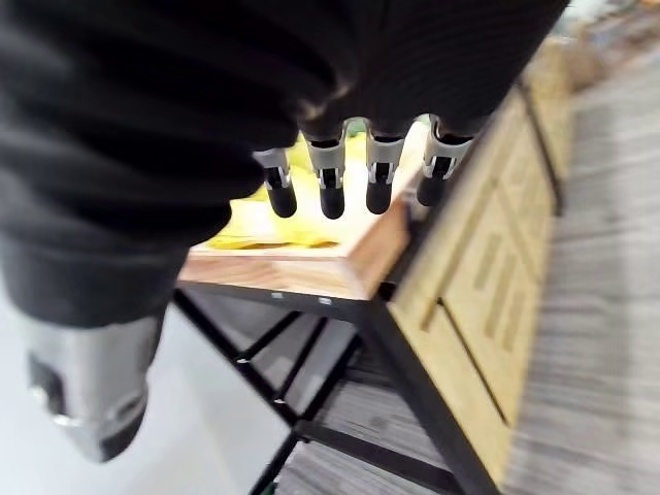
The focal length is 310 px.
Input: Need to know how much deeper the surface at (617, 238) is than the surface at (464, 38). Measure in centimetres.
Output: 102.1 cm
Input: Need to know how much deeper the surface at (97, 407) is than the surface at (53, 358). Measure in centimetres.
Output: 2.0 cm
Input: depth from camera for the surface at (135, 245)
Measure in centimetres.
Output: 6.3 cm
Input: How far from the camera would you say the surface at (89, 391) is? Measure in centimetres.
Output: 8.9 cm
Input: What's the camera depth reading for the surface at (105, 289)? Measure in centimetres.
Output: 6.9 cm
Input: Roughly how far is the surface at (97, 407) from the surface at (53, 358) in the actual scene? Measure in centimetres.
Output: 3.0 cm
